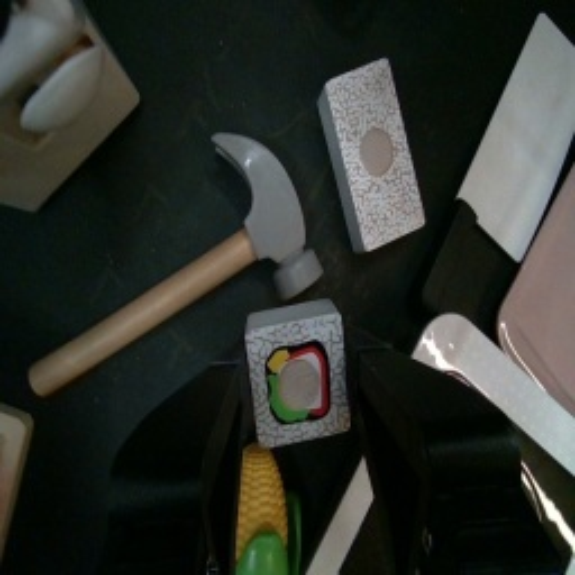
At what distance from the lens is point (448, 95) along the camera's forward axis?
0.669ft

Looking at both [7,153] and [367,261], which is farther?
[367,261]

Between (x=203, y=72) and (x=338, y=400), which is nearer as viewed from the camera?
(x=338, y=400)

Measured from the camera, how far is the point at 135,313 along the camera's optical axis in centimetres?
18.2

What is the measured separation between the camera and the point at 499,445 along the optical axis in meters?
0.07

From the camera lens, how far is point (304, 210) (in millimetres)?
201

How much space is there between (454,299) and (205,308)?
14.6 centimetres

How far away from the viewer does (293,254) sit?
0.18m

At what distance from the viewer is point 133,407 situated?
0.20 metres

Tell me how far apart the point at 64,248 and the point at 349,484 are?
0.18 meters

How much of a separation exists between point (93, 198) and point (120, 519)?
15.8 cm

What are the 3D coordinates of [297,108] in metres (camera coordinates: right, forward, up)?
(0.005, 0.197, 0.077)

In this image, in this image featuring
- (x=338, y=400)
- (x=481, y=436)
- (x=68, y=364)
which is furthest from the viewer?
(x=68, y=364)

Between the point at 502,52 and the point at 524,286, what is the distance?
10.5 cm

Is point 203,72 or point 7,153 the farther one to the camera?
point 203,72

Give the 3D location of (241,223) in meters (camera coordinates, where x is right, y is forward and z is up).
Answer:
(-0.026, 0.197, 0.028)

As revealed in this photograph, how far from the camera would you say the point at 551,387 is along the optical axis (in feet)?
0.70

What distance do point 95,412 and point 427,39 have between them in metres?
0.25

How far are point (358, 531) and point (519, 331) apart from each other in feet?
0.43

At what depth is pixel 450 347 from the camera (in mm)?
178

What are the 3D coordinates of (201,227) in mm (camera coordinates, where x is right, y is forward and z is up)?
(-49, 196, 26)

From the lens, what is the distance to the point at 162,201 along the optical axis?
19.3 cm

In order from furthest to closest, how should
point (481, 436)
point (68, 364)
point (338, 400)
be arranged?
point (68, 364)
point (338, 400)
point (481, 436)
